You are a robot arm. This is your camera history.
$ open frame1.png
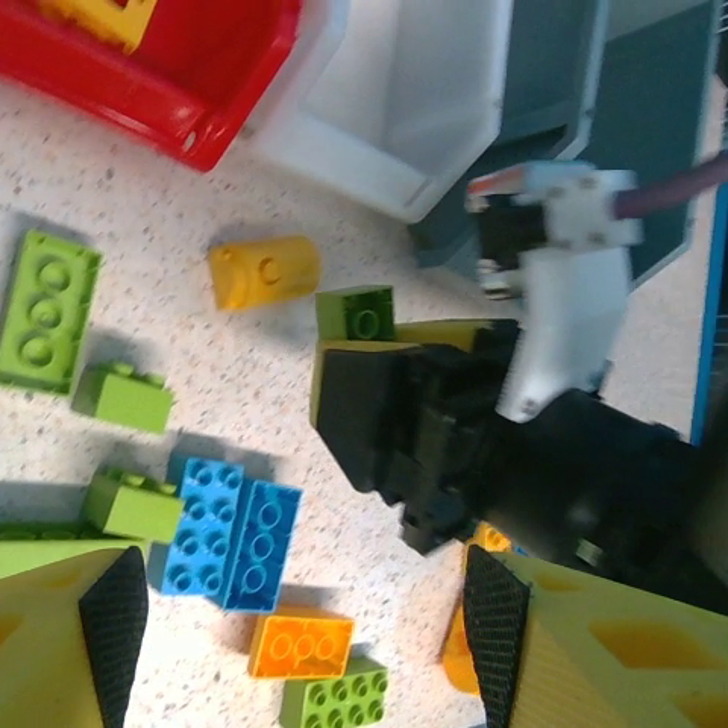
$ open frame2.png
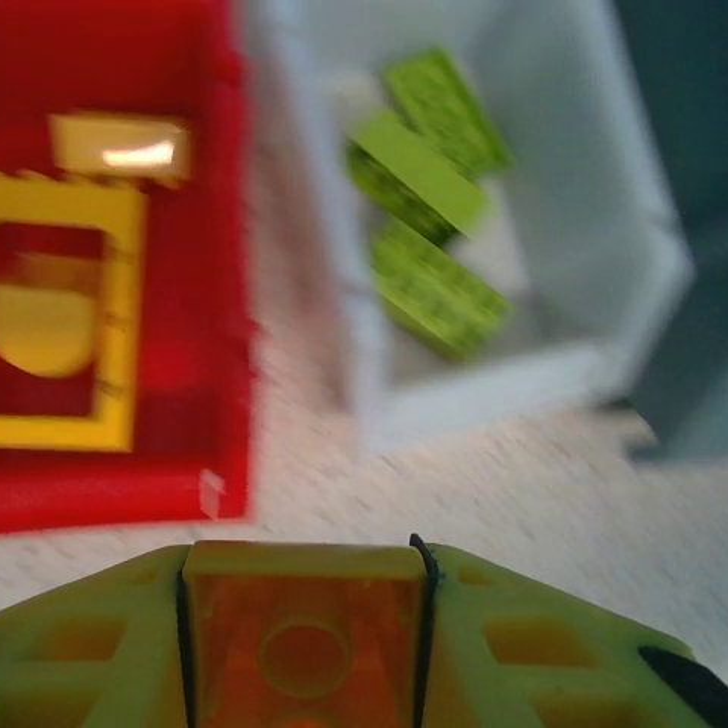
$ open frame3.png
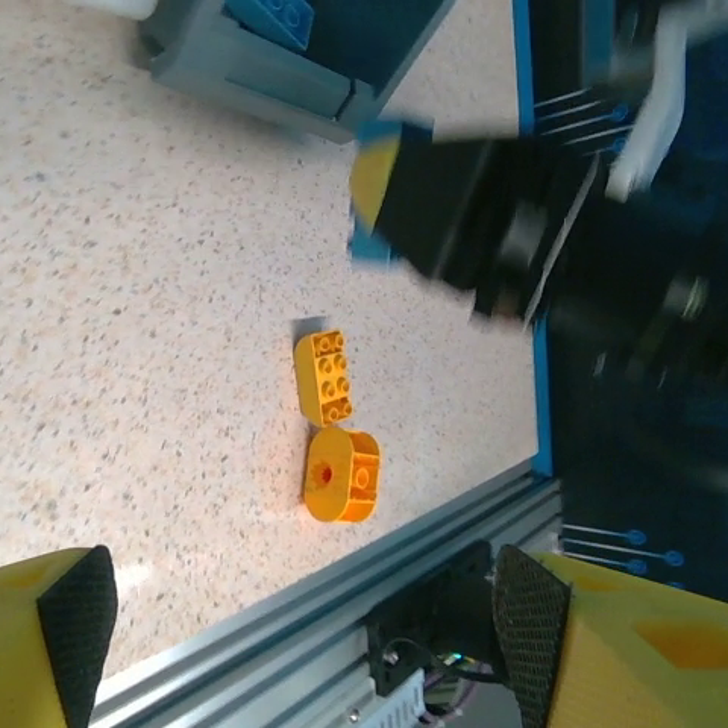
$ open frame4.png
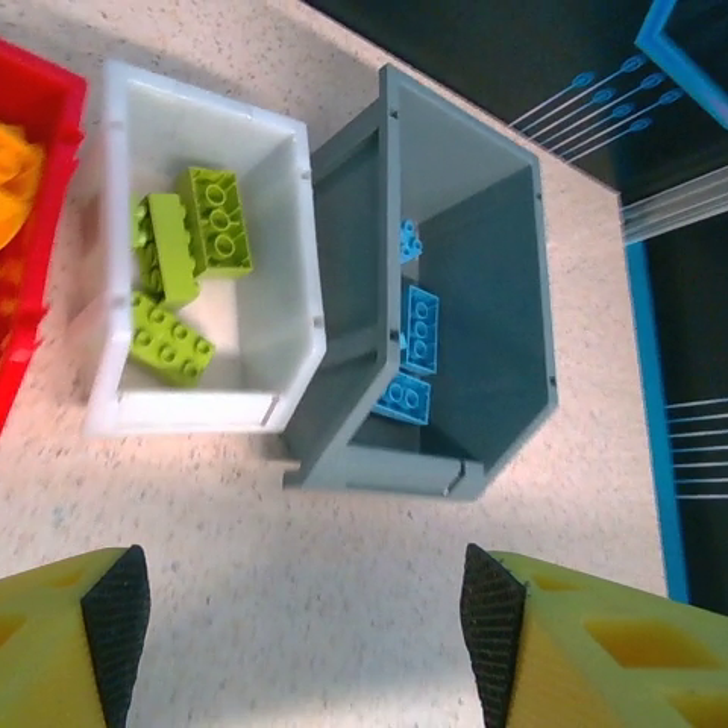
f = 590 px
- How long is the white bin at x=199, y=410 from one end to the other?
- 7.2in
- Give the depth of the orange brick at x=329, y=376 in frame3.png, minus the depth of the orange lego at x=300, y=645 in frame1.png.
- 3.4in
